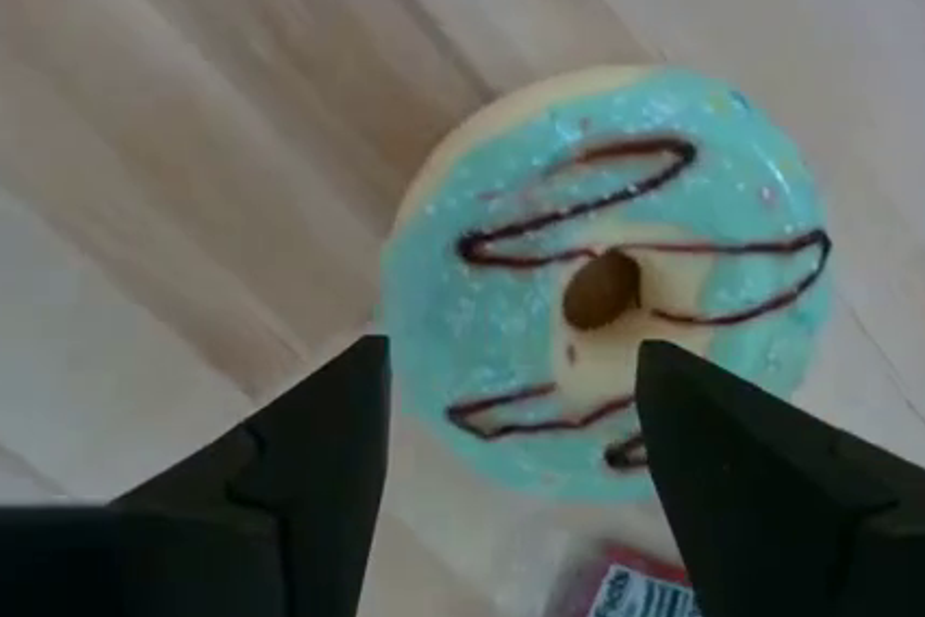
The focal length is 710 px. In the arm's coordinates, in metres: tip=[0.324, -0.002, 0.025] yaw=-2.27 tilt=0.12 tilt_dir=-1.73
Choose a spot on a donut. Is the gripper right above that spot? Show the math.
Donut: at (611, 224)
Spot straight below the gripper: (508, 337)
Offset right in the image ≈ 0.017 m
Offset up in the image ≈ 0.019 m
Image right, in the arm's axes = (cos(yaw), sin(yaw)) = (cos(-2.27), sin(-2.27)) = (-0.644, -0.765)
Image up, in the arm's axes = (-sin(yaw), cos(yaw)) = (0.765, -0.644)
Move = offset right × image right + offset up × image up = 0.017 × (-0.644, -0.765) + 0.019 × (0.765, -0.644) = (0.004, -0.025) m
Target = tip + move = (0.324, -0.002) + (0.004, -0.025) = (0.328, -0.027) m
Length of the move = √(0.004² + (-0.025)²) = 0.025 m
Lined up (within 0.02 m)? 0.025 ≥ 0.02, so no
